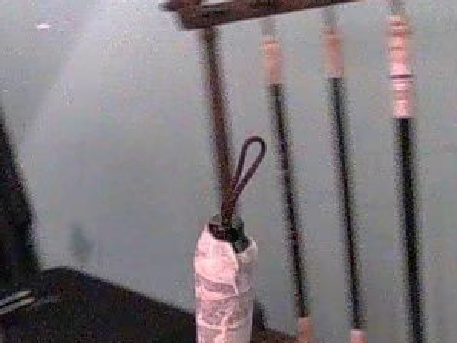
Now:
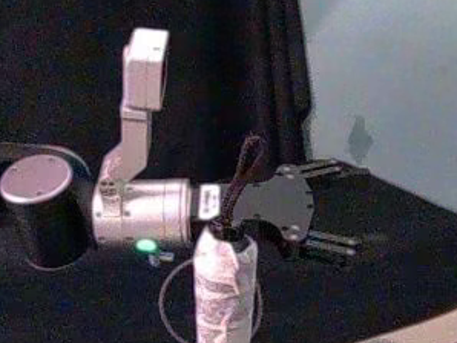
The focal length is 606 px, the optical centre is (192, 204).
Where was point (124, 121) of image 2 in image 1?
out of view
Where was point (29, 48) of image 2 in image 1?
out of view
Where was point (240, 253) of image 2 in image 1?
moved
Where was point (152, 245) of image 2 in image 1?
out of view
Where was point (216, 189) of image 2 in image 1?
out of view
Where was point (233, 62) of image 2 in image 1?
out of view
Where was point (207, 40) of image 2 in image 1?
out of view
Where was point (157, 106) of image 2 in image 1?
out of view
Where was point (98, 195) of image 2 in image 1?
out of view
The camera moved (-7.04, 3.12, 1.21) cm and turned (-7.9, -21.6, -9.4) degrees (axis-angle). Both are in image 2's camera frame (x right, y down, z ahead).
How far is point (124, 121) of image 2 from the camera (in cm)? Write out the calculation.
Match in image 1: out of view, so can't triangulate
Depth by eye ≈ 41.7 cm
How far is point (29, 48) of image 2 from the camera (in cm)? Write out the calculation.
Match in image 1: out of view, so can't triangulate
Depth by eye ≈ 92.4 cm
